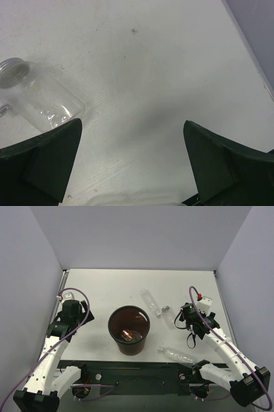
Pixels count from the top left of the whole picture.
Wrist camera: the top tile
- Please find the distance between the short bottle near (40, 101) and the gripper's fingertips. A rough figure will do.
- 21 cm
